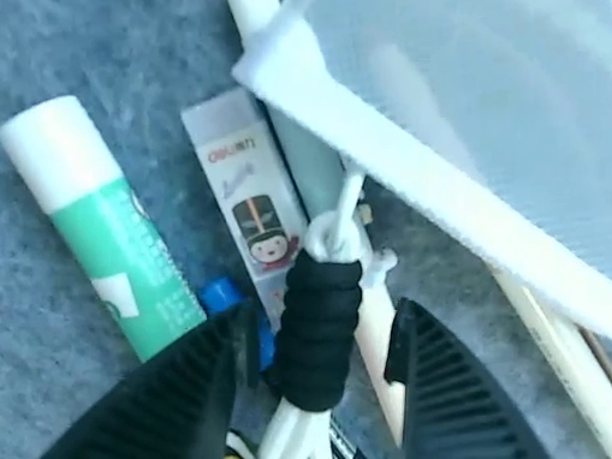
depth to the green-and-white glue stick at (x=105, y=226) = 120 mm.
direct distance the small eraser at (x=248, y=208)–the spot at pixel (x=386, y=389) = 60 mm.
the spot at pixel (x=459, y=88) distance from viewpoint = 130 mm.
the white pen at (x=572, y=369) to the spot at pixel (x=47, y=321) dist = 136 mm.
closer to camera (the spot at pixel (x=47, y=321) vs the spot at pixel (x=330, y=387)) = The spot at pixel (x=330, y=387).
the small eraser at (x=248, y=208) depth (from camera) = 122 mm.
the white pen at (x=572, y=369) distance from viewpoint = 139 mm.
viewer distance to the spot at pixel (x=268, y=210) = 122 mm.
